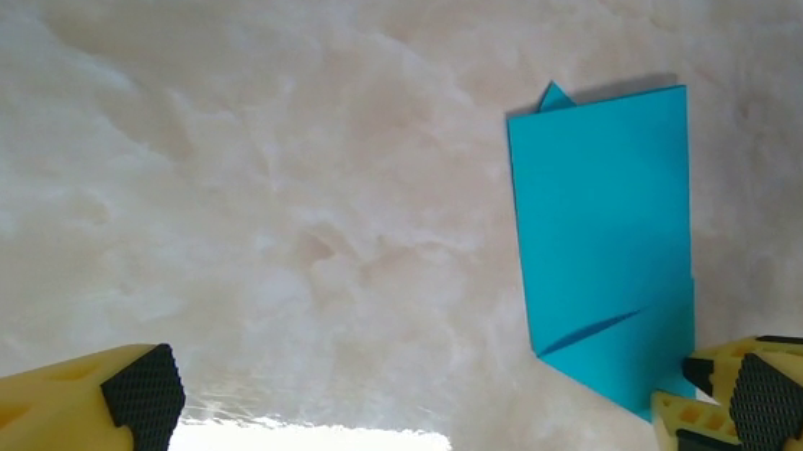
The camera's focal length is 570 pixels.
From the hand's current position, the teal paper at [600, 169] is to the right.
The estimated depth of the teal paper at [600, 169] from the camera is 249 millimeters.
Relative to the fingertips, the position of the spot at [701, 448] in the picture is lower.
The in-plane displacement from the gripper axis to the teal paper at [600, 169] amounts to 63 millimeters right and 37 millimeters down.
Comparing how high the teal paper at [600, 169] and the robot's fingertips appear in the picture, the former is higher.
